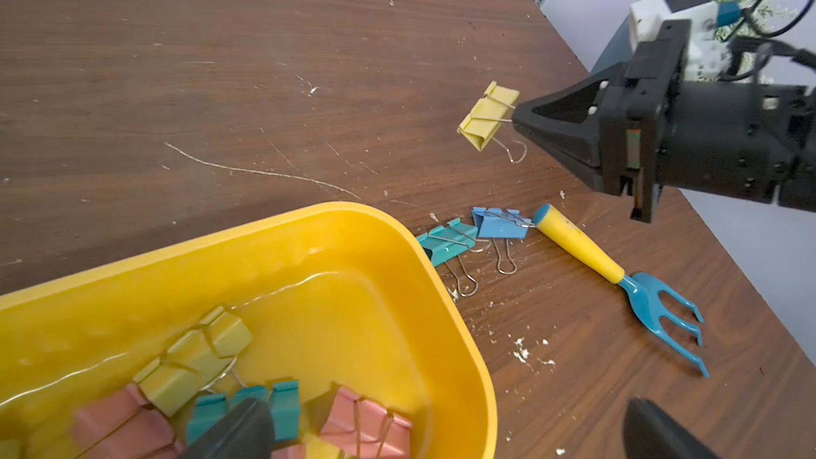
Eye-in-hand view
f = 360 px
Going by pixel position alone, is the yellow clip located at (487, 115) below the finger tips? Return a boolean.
False.
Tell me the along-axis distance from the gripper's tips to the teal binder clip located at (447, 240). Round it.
That'd be 19 cm.
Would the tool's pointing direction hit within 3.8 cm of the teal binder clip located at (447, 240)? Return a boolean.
False
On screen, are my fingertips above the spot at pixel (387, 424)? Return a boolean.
True.
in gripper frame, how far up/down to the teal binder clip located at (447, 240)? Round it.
It's 8 cm down.
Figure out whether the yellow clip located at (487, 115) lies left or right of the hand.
Right.
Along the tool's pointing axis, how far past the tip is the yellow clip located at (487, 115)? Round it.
Still 23 cm.
